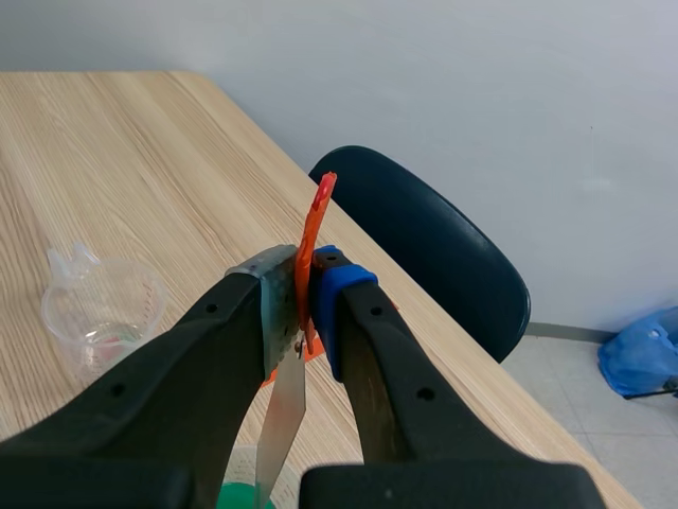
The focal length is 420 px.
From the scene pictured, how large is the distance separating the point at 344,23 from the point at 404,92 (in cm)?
19.9

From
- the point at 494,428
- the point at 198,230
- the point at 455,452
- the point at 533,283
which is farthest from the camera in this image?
the point at 533,283

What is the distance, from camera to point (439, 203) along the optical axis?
663 millimetres

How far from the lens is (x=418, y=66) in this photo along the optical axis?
0.891m

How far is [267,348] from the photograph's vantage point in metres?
0.111

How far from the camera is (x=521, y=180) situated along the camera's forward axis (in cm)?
114.1

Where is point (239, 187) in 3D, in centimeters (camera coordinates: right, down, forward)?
(-16.4, -10.1, 64.6)

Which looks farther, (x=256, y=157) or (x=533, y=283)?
(x=533, y=283)

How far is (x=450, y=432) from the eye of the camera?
0.058 meters

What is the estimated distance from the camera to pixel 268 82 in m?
0.889

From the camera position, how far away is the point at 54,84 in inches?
26.73

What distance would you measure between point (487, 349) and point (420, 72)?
620 millimetres

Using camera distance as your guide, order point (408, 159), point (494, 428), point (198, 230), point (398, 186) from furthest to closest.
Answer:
point (408, 159), point (398, 186), point (198, 230), point (494, 428)

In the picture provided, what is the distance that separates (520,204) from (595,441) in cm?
94.7

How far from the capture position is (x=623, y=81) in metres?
0.954

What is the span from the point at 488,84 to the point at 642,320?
1.319 m

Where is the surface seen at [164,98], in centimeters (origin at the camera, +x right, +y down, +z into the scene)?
(-33.1, -28.2, 75.4)

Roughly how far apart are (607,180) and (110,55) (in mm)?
1279

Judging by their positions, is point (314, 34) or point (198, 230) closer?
point (198, 230)

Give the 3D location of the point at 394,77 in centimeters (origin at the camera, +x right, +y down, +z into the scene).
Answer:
(10.8, -38.1, 90.6)

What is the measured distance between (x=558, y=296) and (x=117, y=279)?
154.6 cm

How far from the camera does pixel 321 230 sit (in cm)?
63.4

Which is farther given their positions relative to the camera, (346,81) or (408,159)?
(408,159)
